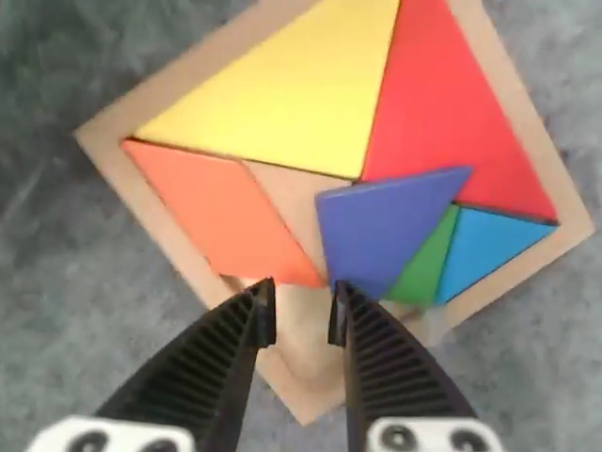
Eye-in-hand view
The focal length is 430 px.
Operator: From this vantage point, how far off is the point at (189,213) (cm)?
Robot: Estimated at 13.1 cm.
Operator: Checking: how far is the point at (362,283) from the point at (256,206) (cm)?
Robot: Close to 4.2 cm.
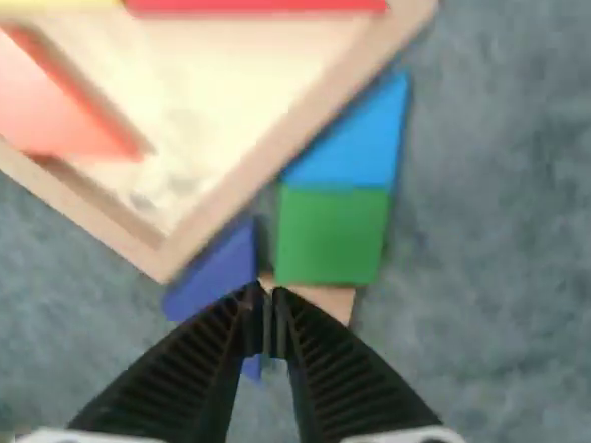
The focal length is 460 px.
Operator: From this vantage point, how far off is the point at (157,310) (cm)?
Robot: Estimated at 16.9 cm.
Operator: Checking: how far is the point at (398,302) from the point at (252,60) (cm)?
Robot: Close to 10.0 cm.
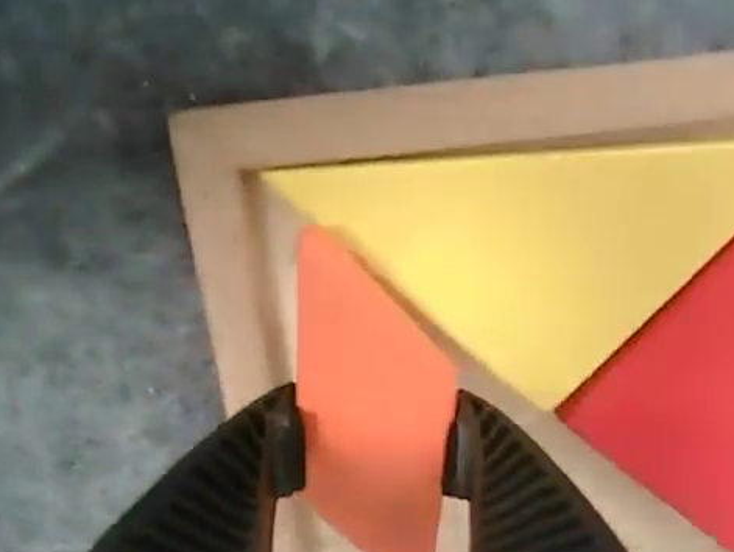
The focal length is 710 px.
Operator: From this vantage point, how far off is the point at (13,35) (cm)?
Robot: Estimated at 11.5 cm.
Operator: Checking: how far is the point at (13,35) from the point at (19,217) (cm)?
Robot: Close to 3.0 cm.
